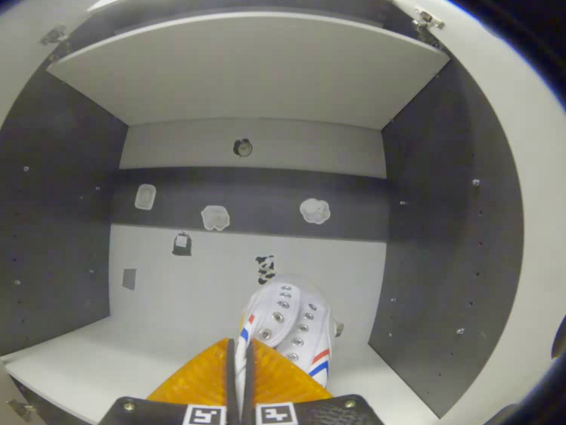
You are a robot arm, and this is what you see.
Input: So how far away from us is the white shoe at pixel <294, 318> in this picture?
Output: Maybe 148 mm.
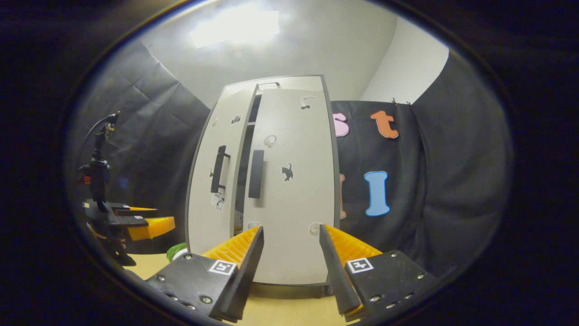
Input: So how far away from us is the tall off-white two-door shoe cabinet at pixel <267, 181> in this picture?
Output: Maybe 417 mm.
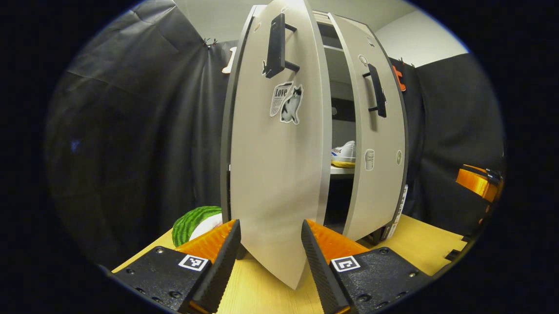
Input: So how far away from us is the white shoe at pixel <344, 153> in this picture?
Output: Maybe 363 mm.
